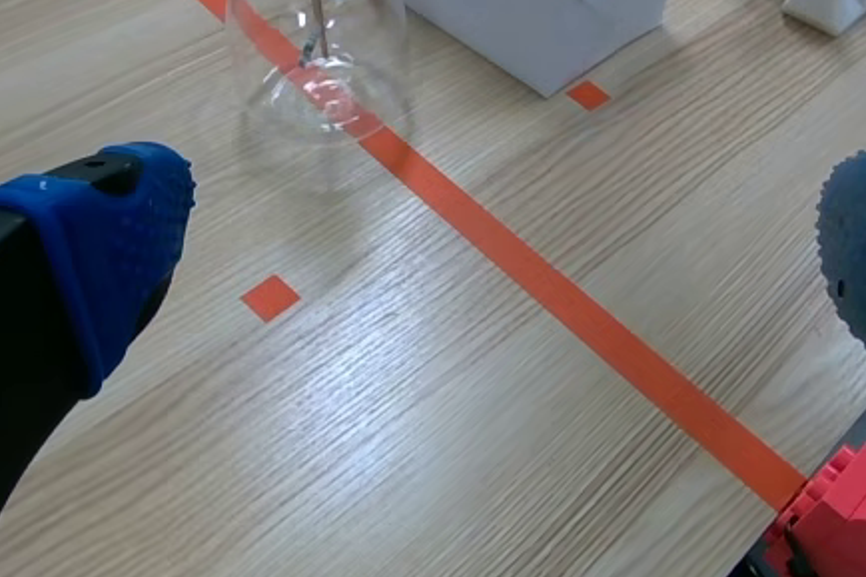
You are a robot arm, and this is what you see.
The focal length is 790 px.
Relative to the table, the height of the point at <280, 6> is 8.4 centimeters.
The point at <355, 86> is 4.2 centimeters above the table.
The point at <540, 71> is 1.7 centimeters above the table.
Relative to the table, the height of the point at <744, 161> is 0.0 centimeters.
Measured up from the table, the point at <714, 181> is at 0.0 centimeters.
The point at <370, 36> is 6.5 centimeters above the table.
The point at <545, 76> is 1.5 centimeters above the table.
